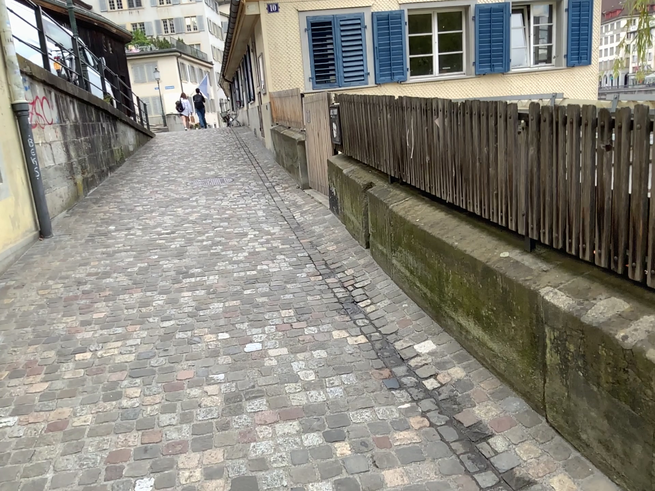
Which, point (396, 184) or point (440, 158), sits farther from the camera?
point (396, 184)

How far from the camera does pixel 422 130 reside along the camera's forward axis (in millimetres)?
3371

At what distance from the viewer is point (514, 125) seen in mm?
2383

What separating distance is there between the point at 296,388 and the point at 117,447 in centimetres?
85

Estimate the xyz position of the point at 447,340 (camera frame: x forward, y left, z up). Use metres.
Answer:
(3.00, -0.70, -0.52)

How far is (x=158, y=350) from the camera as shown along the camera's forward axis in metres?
3.14

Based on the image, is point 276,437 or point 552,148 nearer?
point 552,148

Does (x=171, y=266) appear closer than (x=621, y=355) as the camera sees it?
No

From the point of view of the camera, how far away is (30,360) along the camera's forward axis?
3045mm

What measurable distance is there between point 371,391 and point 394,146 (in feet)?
6.32

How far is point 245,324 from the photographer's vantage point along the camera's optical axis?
341 centimetres

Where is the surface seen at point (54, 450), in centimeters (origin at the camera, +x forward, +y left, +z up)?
(228, 113, -86)

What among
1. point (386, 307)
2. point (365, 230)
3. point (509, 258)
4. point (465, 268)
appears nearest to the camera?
point (509, 258)

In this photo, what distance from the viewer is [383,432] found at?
2318mm

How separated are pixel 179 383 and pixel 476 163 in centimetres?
188

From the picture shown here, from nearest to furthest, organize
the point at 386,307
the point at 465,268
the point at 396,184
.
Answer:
the point at 465,268
the point at 386,307
the point at 396,184

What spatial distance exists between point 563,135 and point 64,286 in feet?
12.2

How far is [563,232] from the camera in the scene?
7.07 ft

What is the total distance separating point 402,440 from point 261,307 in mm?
1633

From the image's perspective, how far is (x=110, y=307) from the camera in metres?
3.81

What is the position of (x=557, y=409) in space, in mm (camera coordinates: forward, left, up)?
(2127, -925, -641)

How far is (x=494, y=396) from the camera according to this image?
2463mm

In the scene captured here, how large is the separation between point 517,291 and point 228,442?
4.51ft
